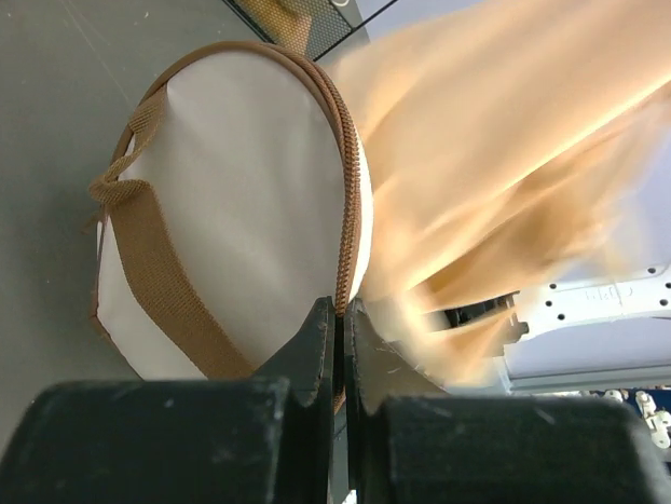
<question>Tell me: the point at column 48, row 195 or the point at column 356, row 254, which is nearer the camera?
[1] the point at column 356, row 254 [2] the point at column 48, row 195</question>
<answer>1</answer>
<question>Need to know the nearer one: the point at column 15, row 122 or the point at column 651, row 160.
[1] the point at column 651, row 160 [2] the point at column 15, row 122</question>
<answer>2</answer>
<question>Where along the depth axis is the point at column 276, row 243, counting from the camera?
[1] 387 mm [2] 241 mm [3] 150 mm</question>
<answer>3</answer>
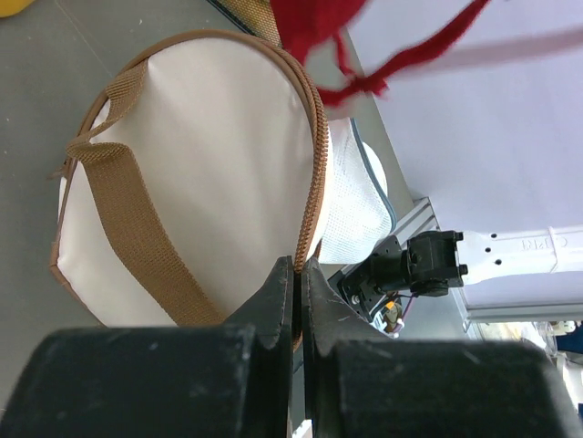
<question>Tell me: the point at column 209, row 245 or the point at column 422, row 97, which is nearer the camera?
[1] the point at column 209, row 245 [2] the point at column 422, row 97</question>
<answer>1</answer>
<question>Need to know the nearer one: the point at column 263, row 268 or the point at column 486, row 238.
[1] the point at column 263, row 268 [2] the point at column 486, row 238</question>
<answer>1</answer>
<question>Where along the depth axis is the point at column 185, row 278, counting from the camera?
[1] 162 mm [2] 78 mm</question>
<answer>1</answer>
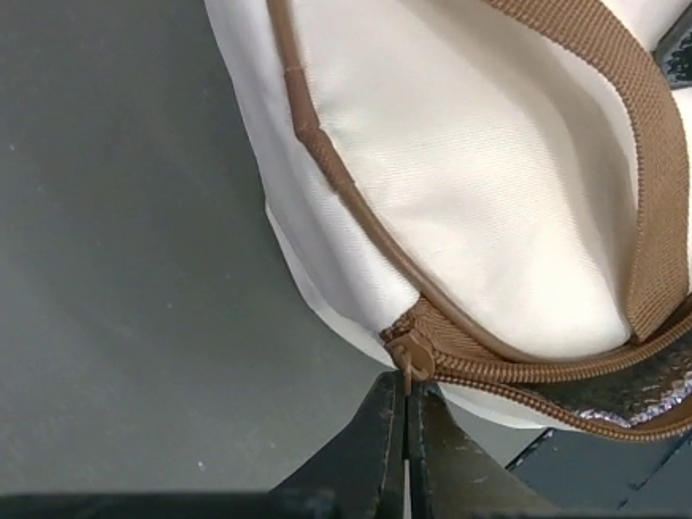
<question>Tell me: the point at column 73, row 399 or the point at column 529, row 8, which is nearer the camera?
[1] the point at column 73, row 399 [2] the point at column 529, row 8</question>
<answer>2</answer>
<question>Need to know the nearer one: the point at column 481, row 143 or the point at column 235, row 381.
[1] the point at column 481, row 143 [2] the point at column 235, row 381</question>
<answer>1</answer>
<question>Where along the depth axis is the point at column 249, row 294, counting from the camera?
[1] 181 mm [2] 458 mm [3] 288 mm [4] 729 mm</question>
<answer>3</answer>
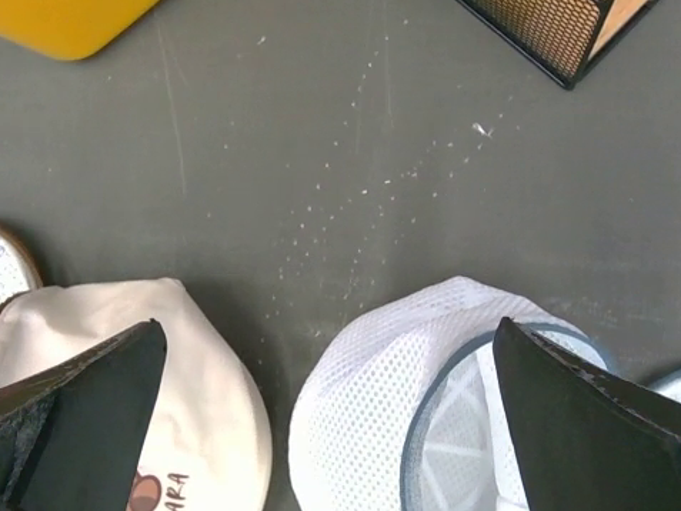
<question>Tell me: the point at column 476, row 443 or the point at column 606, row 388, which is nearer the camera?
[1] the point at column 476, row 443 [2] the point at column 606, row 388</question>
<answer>2</answer>
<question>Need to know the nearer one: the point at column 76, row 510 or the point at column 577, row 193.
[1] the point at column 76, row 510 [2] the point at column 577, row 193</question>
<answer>1</answer>
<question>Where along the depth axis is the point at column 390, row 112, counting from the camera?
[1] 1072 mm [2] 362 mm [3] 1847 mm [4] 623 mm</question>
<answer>2</answer>
